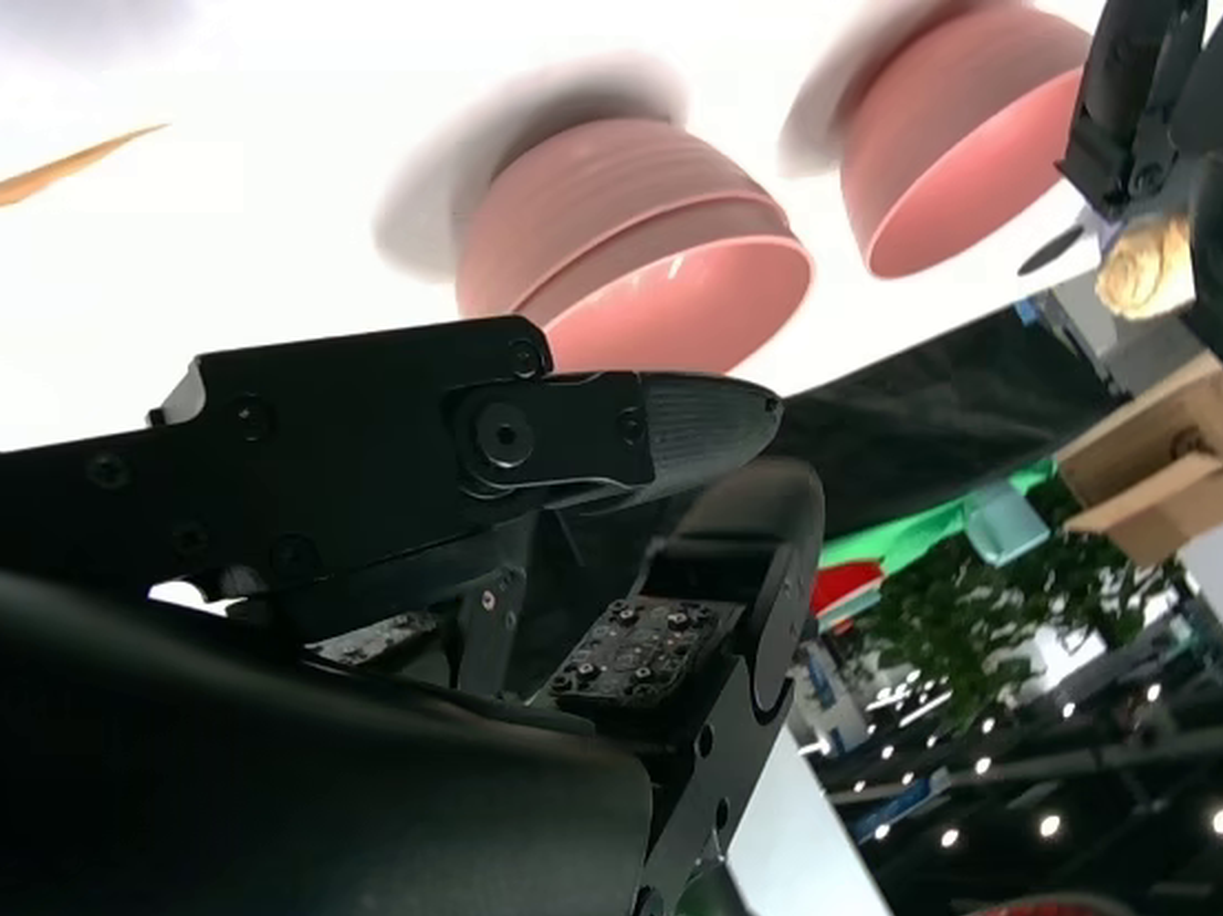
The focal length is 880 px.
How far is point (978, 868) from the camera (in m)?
4.944
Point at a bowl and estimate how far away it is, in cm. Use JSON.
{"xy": [956, 138], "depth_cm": 32.4}
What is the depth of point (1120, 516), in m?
2.070
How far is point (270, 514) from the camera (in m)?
0.078
